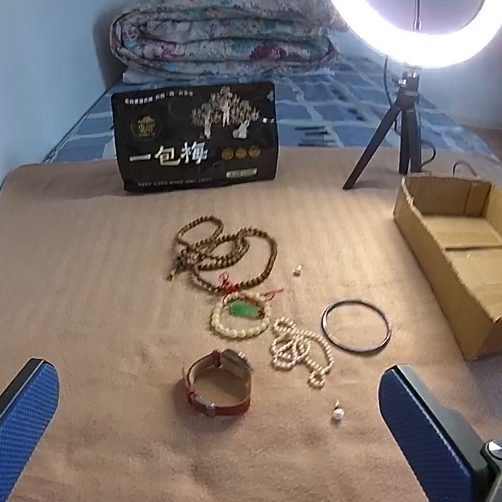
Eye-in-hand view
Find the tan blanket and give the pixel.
(x=101, y=487)

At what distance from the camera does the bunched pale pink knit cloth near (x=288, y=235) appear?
No bunched pale pink knit cloth in view

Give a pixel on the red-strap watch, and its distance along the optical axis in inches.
(x=220, y=390), 12.4 inches

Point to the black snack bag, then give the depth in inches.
(x=196, y=136), 20.9 inches

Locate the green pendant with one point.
(x=244, y=309)

